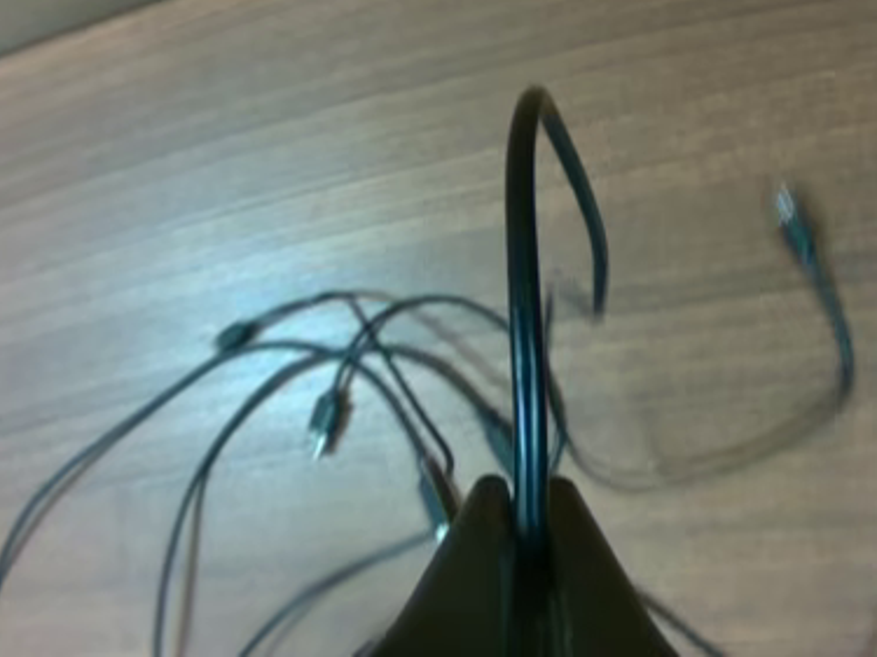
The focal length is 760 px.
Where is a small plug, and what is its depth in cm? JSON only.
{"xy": [326, 426], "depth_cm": 38.6}
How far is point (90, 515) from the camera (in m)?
0.43
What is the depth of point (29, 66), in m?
0.48
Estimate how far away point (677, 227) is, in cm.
35.3
